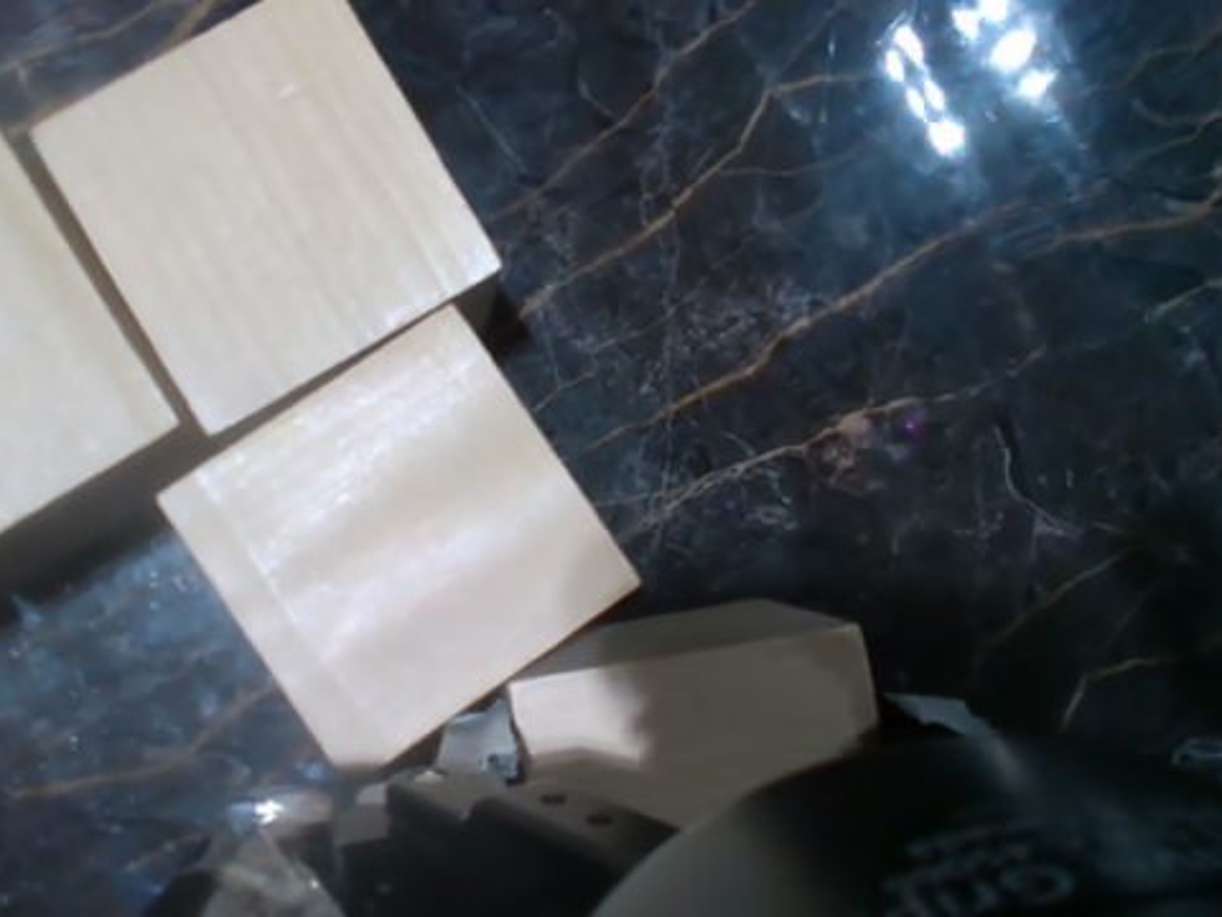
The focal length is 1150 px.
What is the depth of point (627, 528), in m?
0.25
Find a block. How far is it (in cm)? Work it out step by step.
Position in the image: (388, 523)
Edge pixels: (253, 641), (547, 443)
Apparent size = √((547 - 253)² + (641 - 443)²) = 354 px
Real size ≈ 5.9 cm
Distance from the camera = focal length · real size / apparent size = 1150 · 5.9 / 354 = 19.2 cm
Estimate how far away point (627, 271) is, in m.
0.26
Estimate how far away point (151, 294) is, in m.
0.19
